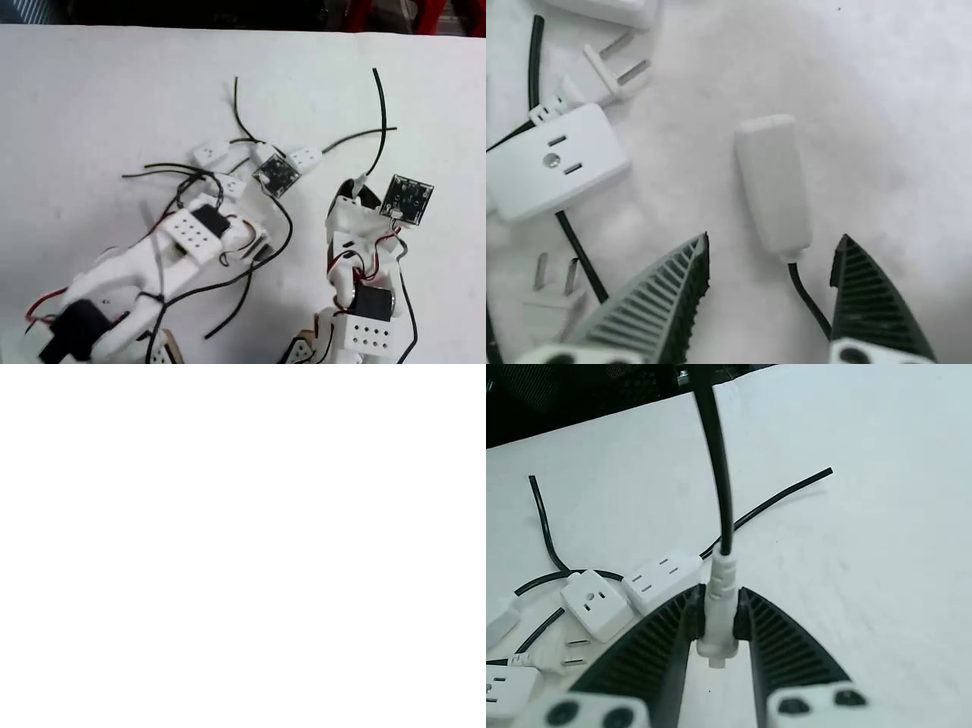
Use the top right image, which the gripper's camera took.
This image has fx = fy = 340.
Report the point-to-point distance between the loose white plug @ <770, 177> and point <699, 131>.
I'd say 0.040 metres.

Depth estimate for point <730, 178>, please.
It's about 0.161 metres away.

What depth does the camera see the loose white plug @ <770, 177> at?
It's 0.154 metres away.

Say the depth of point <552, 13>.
It's 0.165 metres away.

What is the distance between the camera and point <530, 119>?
The depth is 0.166 metres.

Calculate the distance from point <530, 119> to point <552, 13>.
Around 0.052 metres, point to point.

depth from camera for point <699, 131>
Estimated at 0.161 metres.

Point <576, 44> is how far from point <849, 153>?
~0.138 metres

